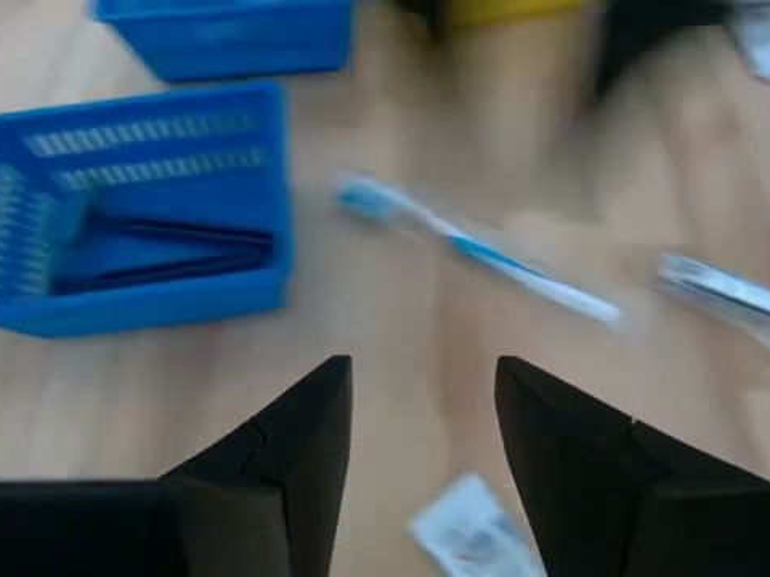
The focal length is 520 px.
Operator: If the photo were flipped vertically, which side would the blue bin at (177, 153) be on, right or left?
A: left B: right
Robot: A
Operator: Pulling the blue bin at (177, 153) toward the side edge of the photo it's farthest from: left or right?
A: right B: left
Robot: A
